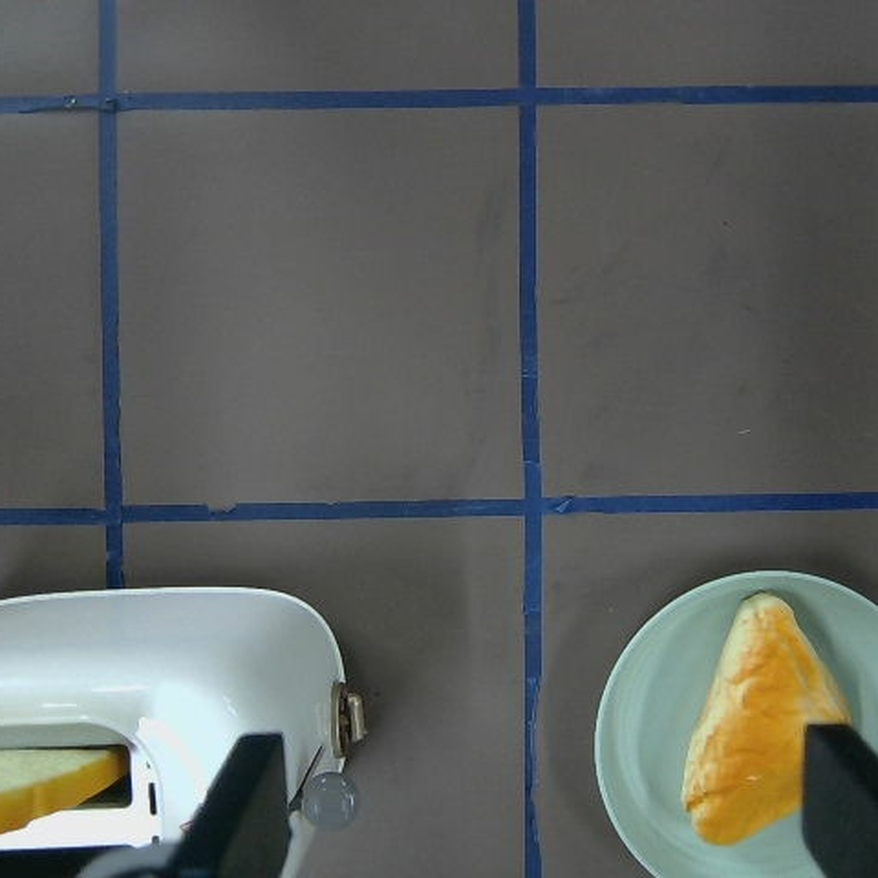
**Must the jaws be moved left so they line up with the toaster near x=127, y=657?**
Yes.

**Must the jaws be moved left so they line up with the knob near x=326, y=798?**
Yes.

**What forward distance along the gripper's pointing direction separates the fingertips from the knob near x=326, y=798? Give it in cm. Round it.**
Along the gripper's pointing direction, the knob near x=326, y=798 lies ahead of the fingertips by 19 centimetres.

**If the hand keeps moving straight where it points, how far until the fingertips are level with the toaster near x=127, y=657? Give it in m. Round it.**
Moving straight along its axis, the tool tip reaches the level of the toaster near x=127, y=657 after 0.20 metres.

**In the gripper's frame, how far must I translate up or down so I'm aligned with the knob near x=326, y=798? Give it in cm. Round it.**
In the end effector's frame, the vertical correction needed to align with the knob near x=326, y=798 is 11 centimetres down.

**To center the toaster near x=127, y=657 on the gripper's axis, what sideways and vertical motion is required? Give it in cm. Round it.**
In the gripper's frame, pointing the fingers straight at the toaster near x=127, y=657 calls for a shift of 16 centimetres to the left and 5 centimetres down.

